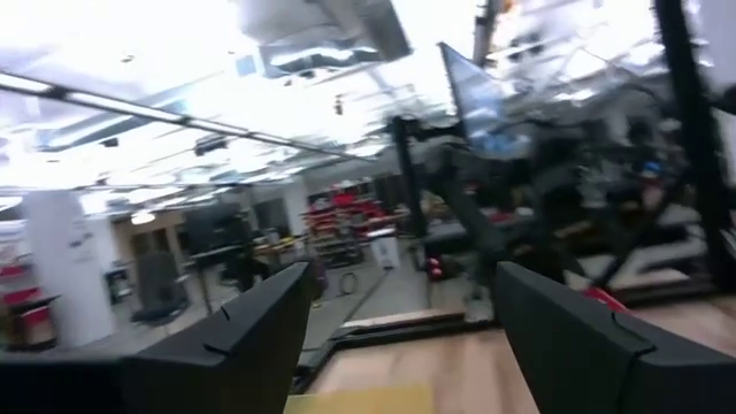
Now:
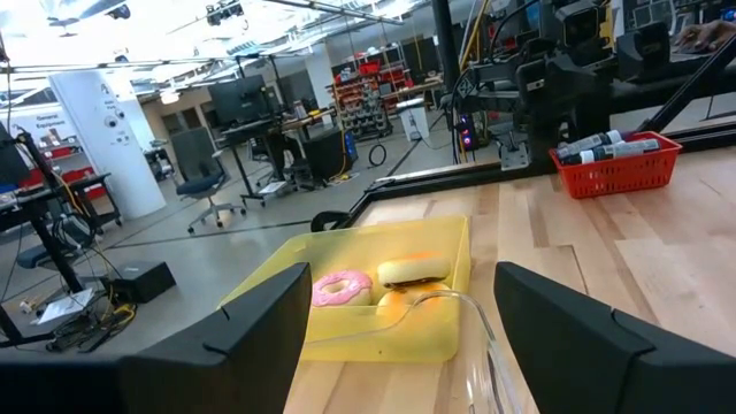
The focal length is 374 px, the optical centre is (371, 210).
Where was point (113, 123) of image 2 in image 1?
[76, 243]
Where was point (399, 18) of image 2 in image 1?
[372, 157]
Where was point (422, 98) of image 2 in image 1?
[392, 228]
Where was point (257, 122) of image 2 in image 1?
[228, 247]
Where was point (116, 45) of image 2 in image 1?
[102, 168]
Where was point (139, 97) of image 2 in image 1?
[111, 217]
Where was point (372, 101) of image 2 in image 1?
[344, 229]
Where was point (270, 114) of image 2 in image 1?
[242, 240]
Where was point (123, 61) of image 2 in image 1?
[103, 184]
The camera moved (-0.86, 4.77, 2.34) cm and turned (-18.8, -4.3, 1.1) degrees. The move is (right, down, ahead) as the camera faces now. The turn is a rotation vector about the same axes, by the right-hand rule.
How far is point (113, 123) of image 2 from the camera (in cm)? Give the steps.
Match in image 1: (76, 243)
Lens distortion: small
Without the rotation = (76, 243) rotated by (18.8, 4.3, -1.1) degrees = (113, 125)
Disparity in y = 125 - 123 = 2 px, too small to triangulate
Estimated depth ≈ 533.4 cm
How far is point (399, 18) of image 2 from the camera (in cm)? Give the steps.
Match in image 1: (372, 157)
Lens distortion: small
Without the rotation = (372, 157) rotated by (18.8, 4.3, -1.1) degrees = (400, 20)
Disparity in y = 20 - 18 = 2 px, too small to triangulate
Estimated depth ≈ 532.6 cm
